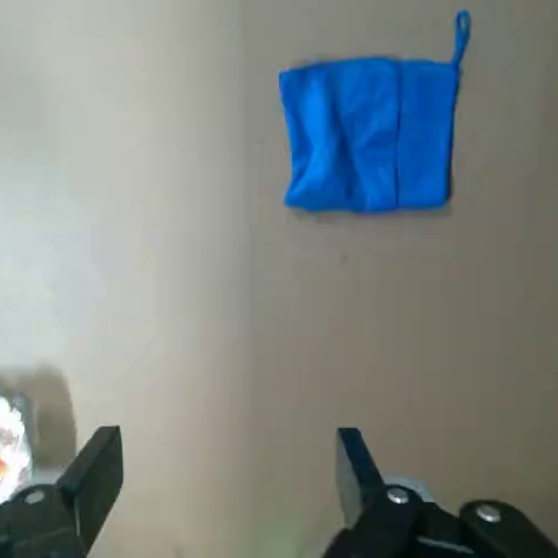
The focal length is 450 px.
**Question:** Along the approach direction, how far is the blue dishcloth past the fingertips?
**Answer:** 31.3 centimeters

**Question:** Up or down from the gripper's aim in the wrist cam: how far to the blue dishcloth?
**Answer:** up by 17.8 centimeters

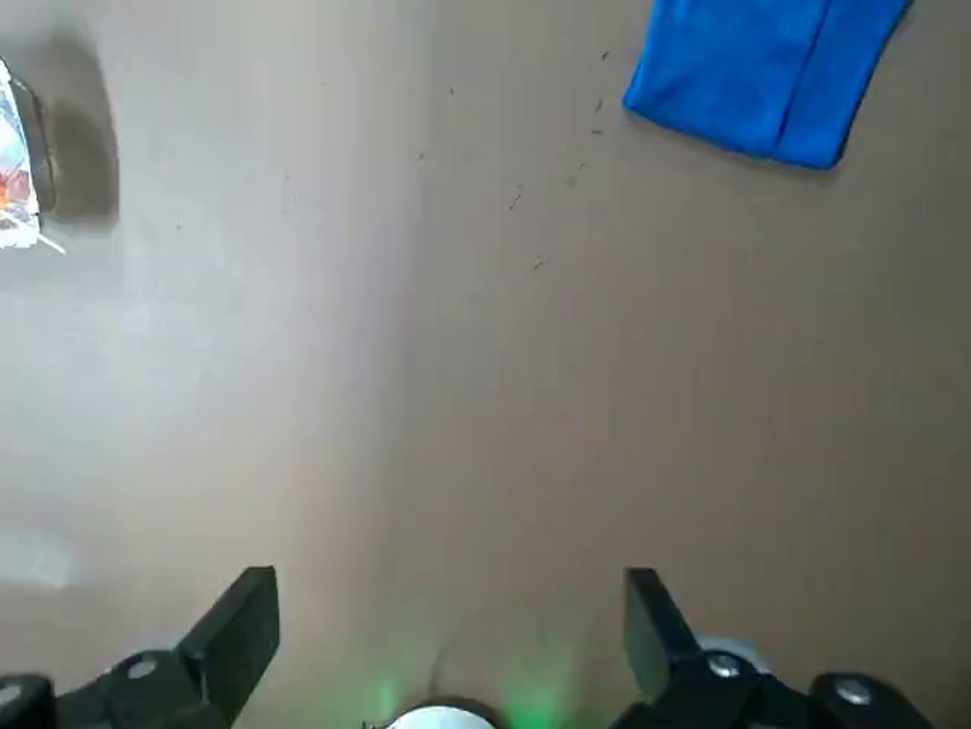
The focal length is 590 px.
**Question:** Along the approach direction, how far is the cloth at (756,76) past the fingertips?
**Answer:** 31.3 centimeters

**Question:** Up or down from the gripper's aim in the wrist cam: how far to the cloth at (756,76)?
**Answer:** up by 23.8 centimeters

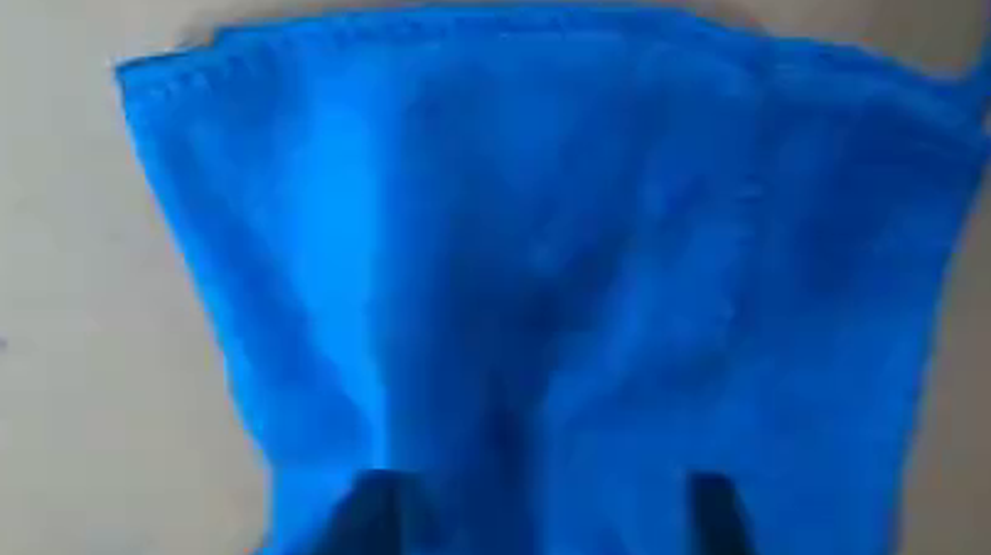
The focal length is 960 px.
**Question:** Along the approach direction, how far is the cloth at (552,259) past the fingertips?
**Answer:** 2.4 centimeters

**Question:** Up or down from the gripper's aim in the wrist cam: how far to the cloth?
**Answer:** up by 3.7 centimeters

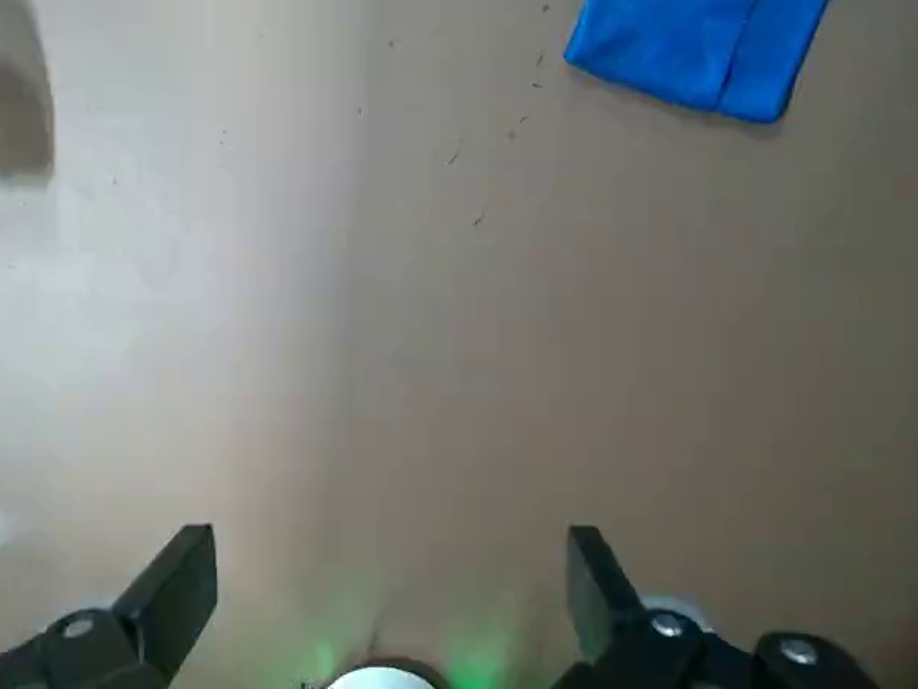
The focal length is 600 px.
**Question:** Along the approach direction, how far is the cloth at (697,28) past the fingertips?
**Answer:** 31.3 centimeters

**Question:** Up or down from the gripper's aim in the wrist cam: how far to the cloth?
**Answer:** up by 23.9 centimeters

